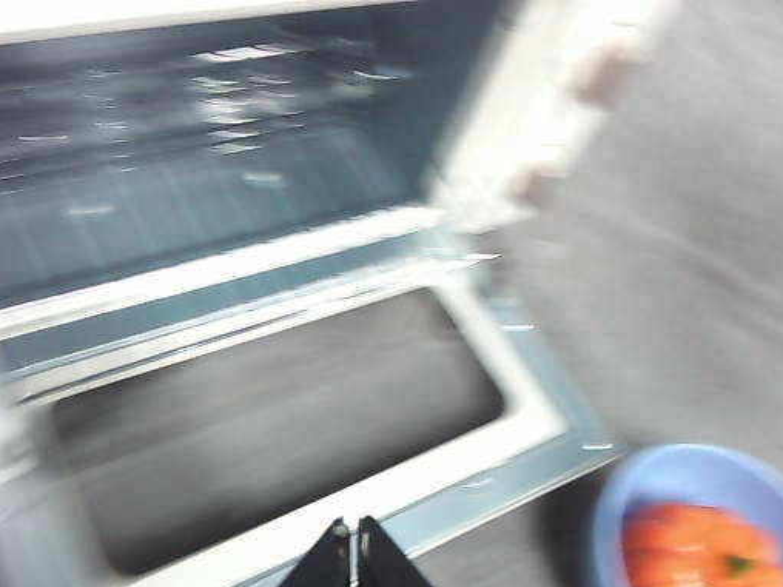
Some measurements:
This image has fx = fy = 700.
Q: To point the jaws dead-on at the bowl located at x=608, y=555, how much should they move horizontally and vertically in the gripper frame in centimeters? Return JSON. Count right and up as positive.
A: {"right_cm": 11.9, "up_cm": -12.8}
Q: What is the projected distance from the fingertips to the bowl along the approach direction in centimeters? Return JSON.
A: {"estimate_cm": 17.7}
